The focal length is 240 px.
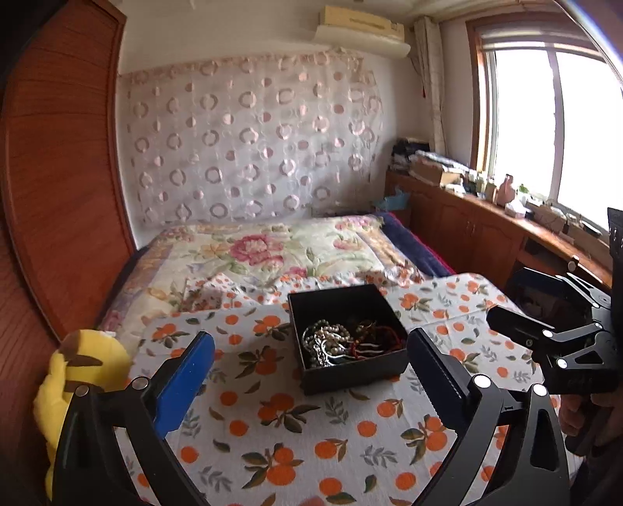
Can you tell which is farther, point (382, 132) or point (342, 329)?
point (382, 132)

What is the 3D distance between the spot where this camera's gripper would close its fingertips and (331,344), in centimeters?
16.2

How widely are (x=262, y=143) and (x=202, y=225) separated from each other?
3.031 ft

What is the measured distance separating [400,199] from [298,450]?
1953mm

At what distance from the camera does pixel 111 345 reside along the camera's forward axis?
37.3 cm

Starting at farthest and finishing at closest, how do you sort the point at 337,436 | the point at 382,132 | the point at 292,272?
the point at 382,132, the point at 292,272, the point at 337,436

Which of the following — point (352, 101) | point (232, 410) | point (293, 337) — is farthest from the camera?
point (352, 101)

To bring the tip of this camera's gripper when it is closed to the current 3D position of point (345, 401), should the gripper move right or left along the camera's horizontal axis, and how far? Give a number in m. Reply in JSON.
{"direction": "right", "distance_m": 0.039}

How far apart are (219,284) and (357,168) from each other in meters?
1.717

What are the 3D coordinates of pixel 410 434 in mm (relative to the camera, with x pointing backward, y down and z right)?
(-192, 181, 106)

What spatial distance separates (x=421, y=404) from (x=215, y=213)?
2.082 meters

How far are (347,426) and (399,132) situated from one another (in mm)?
2429

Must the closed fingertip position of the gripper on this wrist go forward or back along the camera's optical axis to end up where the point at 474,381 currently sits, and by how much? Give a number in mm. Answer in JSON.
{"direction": "back", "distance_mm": 72}

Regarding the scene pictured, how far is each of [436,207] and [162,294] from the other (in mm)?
1785

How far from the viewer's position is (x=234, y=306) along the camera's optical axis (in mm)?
654

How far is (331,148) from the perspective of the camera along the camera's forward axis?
6.309 feet

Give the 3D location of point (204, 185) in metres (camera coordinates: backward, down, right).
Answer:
(-1.814, -0.672, -0.904)

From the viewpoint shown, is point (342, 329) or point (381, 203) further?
point (381, 203)

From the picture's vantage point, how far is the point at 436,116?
5.292 feet

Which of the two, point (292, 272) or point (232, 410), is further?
point (292, 272)

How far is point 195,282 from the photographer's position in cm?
87.4

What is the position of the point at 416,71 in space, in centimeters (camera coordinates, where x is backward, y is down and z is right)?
(-165.4, -195.8, 106.9)

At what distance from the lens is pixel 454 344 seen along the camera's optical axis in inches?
11.71

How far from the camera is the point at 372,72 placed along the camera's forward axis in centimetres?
161.9

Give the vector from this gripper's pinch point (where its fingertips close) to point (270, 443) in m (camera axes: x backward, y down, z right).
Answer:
(-0.061, 0.147, -0.042)

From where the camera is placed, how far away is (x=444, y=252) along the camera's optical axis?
157.1 cm

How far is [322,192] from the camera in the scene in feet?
6.932
